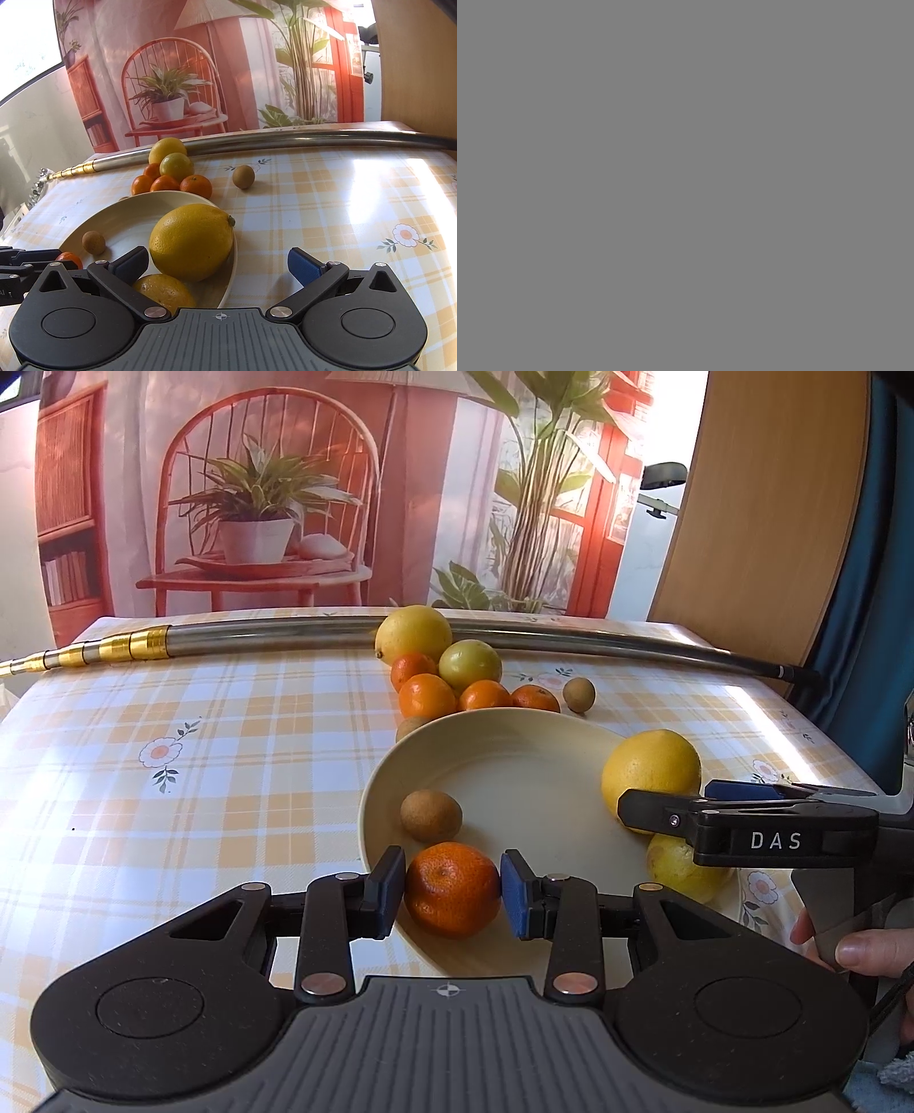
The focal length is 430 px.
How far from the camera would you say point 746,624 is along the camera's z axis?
592 mm

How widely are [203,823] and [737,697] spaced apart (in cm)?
54.2

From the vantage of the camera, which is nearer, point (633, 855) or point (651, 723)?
point (633, 855)

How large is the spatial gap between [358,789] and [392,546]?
617 millimetres

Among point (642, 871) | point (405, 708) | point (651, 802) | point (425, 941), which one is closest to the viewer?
point (425, 941)

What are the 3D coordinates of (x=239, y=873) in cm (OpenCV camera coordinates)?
(-9.8, 5.5, 17.7)

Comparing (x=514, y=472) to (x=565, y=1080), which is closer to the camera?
(x=565, y=1080)

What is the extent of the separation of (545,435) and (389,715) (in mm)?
657

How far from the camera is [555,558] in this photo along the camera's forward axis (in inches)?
29.48

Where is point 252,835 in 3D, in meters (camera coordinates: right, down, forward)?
(-0.099, 0.040, 0.196)

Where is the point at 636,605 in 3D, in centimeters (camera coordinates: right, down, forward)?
(42.2, -34.1, 85.5)

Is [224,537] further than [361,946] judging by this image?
Yes

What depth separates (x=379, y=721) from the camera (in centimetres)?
28.7

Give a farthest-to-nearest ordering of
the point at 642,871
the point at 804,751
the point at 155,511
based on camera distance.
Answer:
the point at 155,511 → the point at 804,751 → the point at 642,871

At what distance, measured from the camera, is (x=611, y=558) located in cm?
76.1

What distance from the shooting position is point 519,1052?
46 mm

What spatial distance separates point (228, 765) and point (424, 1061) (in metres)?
0.23

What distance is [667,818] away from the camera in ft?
0.57

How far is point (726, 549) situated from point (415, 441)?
56.1cm

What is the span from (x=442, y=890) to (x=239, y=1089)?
10.2cm

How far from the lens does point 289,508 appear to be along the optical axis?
2.003 ft

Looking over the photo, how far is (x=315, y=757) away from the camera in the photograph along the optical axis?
249 millimetres

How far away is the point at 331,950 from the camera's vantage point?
7.0cm
